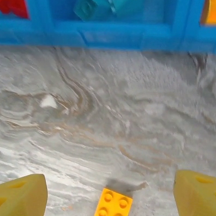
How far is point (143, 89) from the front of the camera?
0.265m

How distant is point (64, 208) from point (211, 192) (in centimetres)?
20.4

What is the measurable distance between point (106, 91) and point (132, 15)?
0.115 metres

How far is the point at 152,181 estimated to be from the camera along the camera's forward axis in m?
0.237

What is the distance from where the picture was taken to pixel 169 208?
22.8 centimetres

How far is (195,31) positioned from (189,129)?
0.108m

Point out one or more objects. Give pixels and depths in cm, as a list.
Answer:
- orange brick (111,211): 21.5 cm

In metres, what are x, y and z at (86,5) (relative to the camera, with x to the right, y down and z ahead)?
(-0.028, -0.135, 0.275)

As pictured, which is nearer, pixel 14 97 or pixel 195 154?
pixel 195 154

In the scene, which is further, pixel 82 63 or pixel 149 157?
pixel 82 63

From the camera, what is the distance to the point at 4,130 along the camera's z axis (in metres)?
0.268

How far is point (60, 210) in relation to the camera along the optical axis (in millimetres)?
238

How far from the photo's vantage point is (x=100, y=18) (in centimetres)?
28.3

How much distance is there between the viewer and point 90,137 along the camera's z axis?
25.6 centimetres

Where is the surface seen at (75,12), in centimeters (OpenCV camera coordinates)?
(-4.4, -13.0, 28.6)

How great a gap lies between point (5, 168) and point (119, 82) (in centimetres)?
17.4

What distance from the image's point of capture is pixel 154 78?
0.877ft

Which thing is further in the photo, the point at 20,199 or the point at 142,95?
the point at 142,95
